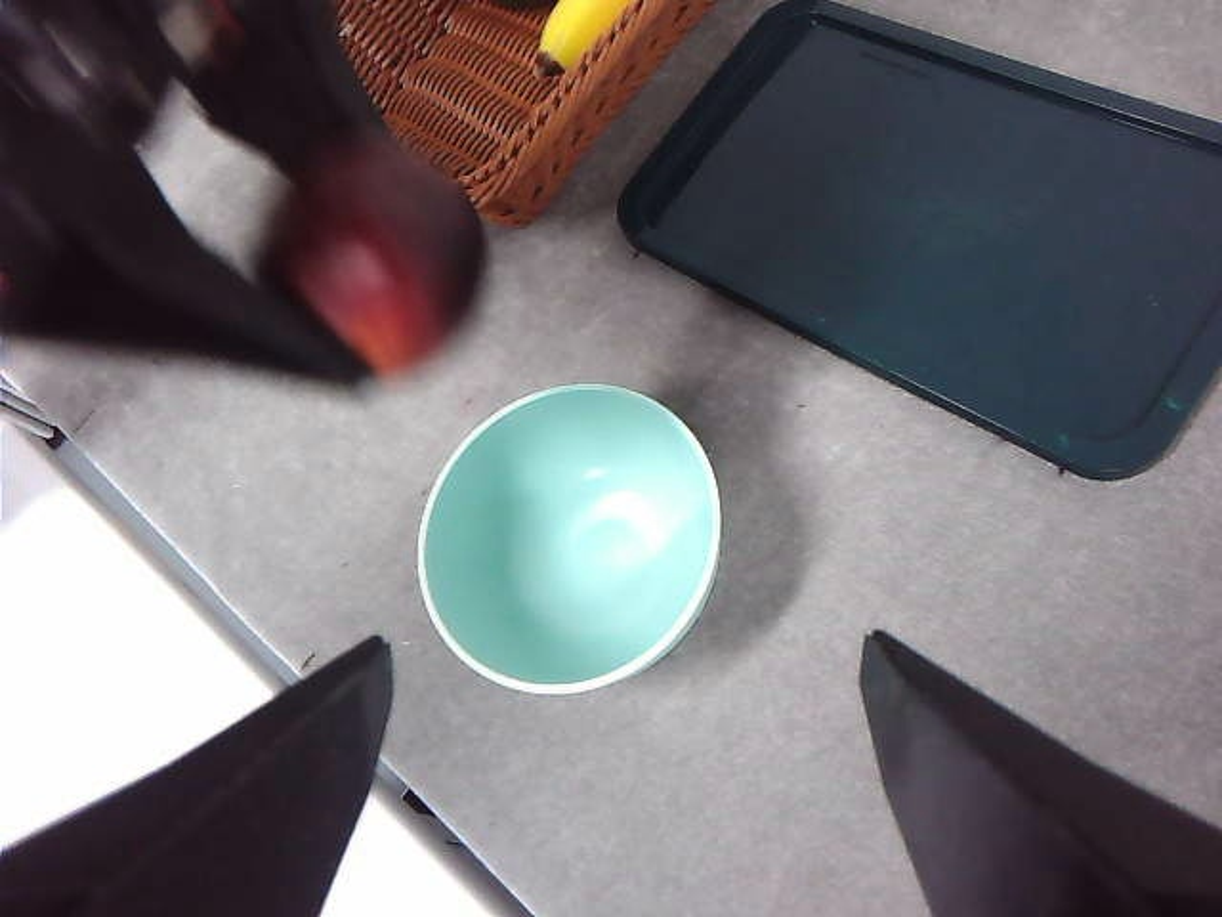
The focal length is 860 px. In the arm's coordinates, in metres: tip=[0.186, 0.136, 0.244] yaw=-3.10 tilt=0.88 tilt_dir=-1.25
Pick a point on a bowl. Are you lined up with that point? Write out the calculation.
Bowl: pixel (569, 530)
Spot straight below the gripper: (819, 799)
Gap right in the image ≈ -0.097 m
Gap up in the image ≈ 0.110 m
Image right, in the arm's axes = (cos(yaw), sin(yaw)) = (cos(-3.10), sin(-3.10)) = (-0.999, -0.042)
Image up, in the arm's axes = (-sin(yaw), cos(yaw)) = (0.042, -0.999)
Move = gap right × image right + gap up × image up = -0.097 × (-0.999, -0.042) + 0.110 × (0.042, -0.999) = (0.102, -0.106) m
Target = tip + move = (0.186, 0.136) + (0.102, -0.106) = (0.288, 0.030) m
Distance to move = √(0.102² + (-0.106)²) = 0.147 m
Lined up (within 0.02 m)? 0.147 ≥ 0.02, so no
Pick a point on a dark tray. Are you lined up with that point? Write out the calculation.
Dark tray: pixel (990, 228)
Spot straight below the gripper: (819, 799)
Gap right in the image ≈ 0.096 m
Gap up in the image ≈ 0.227 m
Image right, in the arm's axes = (cos(yaw), sin(yaw)) = (cos(-3.10), sin(-3.10)) = (-0.999, -0.042)
Image up, in the arm's axes = (-sin(yaw), cos(yaw)) = (0.042, -0.999)
Move = gap right × image right + gap up × image up = 0.096 × (-0.999, -0.042) + 0.227 × (0.042, -0.999) = (-0.086, -0.231) m
Target = tip + move = (0.186, 0.136) + (-0.086, -0.231) = (0.100, -0.095) m
Distance to move = √((-0.086)² + (-0.231)²) = 0.246 m
Lined up (within 0.02 m)? 0.246 ≥ 0.02, so no
